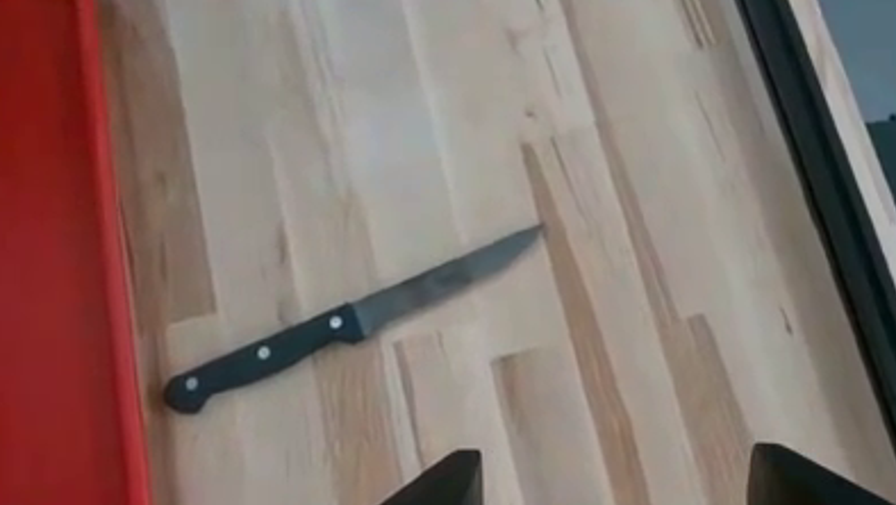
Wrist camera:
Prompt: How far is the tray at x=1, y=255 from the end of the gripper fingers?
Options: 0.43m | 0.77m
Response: 0.43m

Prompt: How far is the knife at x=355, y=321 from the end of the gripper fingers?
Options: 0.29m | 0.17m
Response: 0.29m

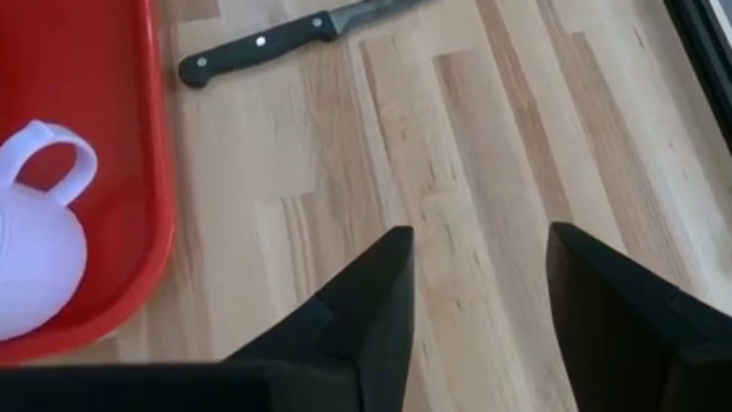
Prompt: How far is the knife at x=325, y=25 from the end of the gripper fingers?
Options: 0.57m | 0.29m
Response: 0.29m

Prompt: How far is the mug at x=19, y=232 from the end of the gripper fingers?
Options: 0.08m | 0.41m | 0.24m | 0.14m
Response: 0.24m

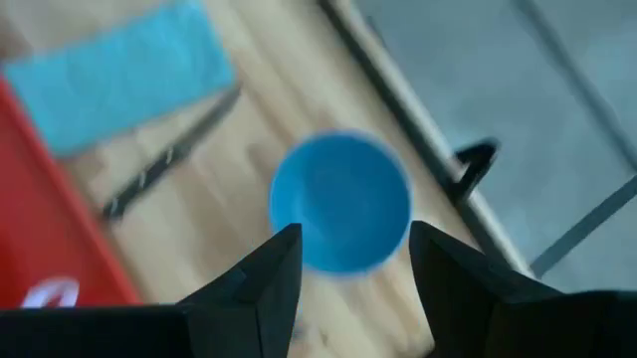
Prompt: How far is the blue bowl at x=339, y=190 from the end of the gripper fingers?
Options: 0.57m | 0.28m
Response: 0.28m

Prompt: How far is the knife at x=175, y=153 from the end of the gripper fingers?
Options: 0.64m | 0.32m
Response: 0.32m

